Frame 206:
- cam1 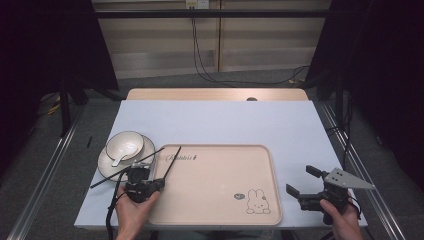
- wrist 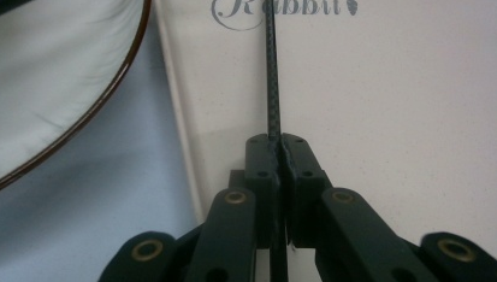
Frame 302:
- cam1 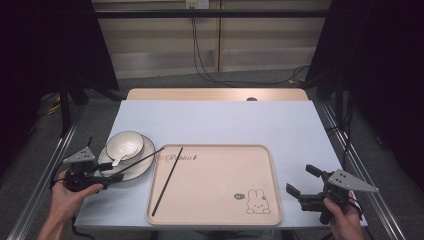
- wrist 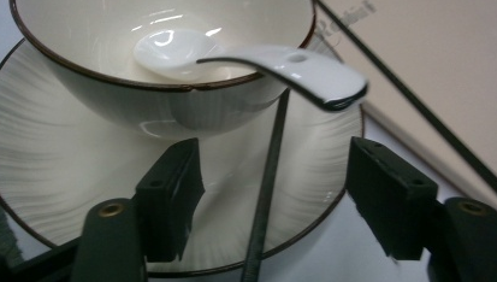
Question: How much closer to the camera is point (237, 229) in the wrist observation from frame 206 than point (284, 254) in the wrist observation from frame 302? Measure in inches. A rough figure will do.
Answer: 3 inches

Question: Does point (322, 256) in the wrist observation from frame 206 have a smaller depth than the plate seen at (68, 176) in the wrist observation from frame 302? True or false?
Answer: true

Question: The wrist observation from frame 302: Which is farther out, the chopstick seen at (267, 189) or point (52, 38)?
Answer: the chopstick seen at (267, 189)

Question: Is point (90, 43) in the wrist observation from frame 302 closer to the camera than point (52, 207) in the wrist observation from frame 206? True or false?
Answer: false

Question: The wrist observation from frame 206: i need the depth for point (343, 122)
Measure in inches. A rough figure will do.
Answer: around 5 inches

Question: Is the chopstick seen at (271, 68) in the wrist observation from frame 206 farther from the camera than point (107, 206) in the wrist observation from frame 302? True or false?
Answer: true

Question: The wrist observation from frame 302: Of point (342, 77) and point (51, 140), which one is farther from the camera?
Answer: point (51, 140)

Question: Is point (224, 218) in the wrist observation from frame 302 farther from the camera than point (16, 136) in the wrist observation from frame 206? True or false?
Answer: true

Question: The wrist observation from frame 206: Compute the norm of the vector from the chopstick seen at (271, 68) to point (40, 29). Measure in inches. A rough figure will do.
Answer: around 4 inches

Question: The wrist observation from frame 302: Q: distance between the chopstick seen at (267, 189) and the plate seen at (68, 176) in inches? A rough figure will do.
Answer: around 4 inches

